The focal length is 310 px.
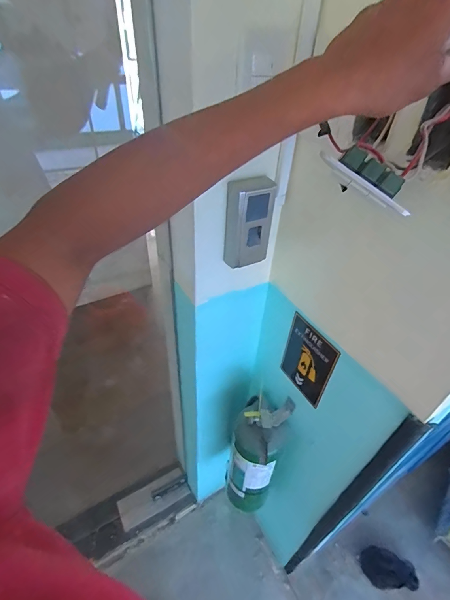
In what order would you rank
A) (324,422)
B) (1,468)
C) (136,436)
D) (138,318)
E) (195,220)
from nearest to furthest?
(1,468) → (195,220) → (324,422) → (136,436) → (138,318)

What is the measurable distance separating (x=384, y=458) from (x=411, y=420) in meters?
0.122

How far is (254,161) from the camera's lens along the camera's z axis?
496mm

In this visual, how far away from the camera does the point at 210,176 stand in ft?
0.829

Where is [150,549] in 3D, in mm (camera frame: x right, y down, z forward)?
(-284, 946, 1186)

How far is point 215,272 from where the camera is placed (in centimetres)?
59.7

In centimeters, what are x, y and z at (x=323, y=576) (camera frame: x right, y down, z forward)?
(36.1, 101.4, 114.9)

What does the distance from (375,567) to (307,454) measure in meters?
0.482

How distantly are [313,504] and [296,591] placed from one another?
0.292 metres

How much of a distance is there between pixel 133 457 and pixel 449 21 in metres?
1.769

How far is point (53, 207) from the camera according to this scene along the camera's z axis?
0.790 ft

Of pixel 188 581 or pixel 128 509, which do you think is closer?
pixel 188 581

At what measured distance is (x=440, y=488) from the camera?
131.2 cm

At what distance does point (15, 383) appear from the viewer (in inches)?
8.12

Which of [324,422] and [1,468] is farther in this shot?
[324,422]

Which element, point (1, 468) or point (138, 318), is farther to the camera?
point (138, 318)

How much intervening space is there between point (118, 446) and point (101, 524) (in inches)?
15.77

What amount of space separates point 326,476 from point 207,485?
0.508m

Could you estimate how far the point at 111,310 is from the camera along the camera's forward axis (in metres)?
1.969

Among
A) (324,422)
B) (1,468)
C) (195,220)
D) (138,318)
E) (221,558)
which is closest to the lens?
(1,468)

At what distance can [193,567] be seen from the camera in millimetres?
1153

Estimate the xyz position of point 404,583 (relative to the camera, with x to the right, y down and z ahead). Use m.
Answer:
(0.642, 1.015, 1.122)

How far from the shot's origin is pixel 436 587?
110.4 cm
